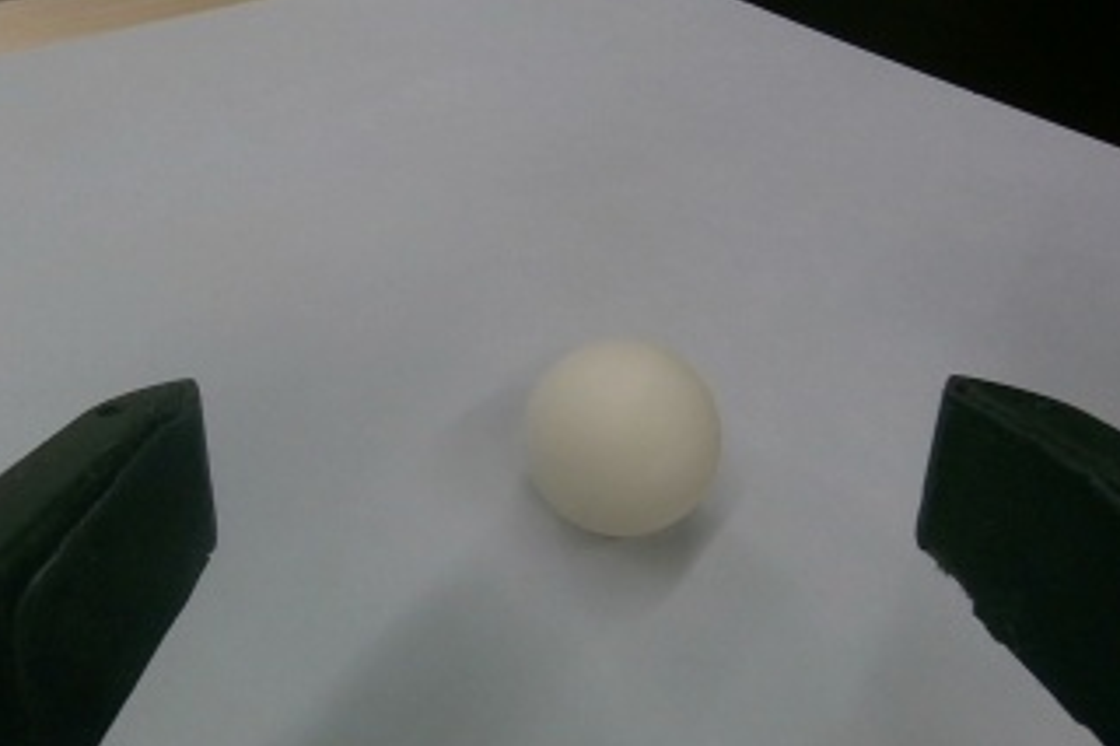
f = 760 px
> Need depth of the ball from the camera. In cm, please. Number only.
14.0
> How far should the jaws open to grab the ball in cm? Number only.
3.7
